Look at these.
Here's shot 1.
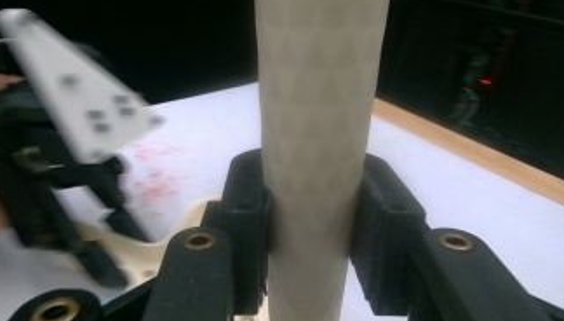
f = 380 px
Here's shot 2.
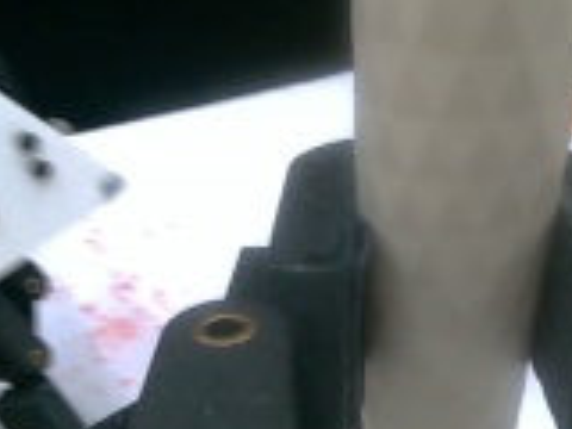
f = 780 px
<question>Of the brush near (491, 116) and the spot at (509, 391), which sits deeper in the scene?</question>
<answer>Given the brush near (491, 116) and the spot at (509, 391), the farther one from the lens is the spot at (509, 391).</answer>
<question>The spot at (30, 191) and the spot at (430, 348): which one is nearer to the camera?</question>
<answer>Depth-wise, of the spot at (30, 191) and the spot at (430, 348), the nearer is the spot at (430, 348).</answer>
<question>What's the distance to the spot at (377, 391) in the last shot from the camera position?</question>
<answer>The photo places the spot at (377, 391) in the last shot at a depth of 0.10 metres.</answer>
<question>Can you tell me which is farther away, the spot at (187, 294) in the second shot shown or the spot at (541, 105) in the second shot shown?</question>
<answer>Looking at the spot at (187, 294) in the second shot shown and the spot at (541, 105) in the second shot shown, the one further back is the spot at (187, 294) in the second shot shown.</answer>
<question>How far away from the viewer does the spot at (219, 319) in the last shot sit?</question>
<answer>The z-distance from the camera to the spot at (219, 319) in the last shot is 0.07 metres.</answer>
